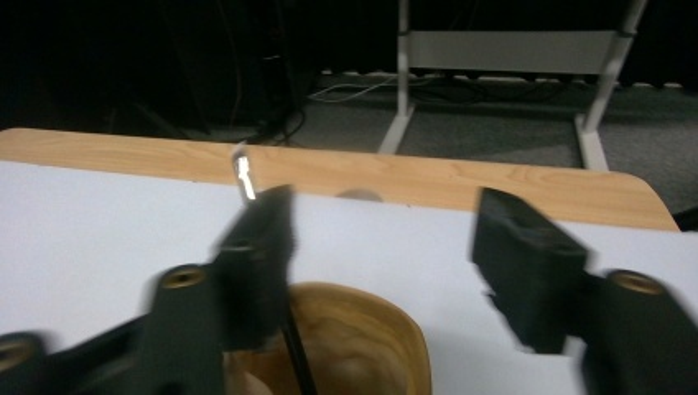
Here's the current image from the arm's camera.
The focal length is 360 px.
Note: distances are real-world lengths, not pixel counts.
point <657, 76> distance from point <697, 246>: 1.98 m
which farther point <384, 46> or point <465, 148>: point <384, 46>
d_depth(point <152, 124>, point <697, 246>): 1.20 m
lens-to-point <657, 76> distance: 1.67 m
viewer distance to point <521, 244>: 0.07 m
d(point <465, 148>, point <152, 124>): 1.28 m
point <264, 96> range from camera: 1.50 m
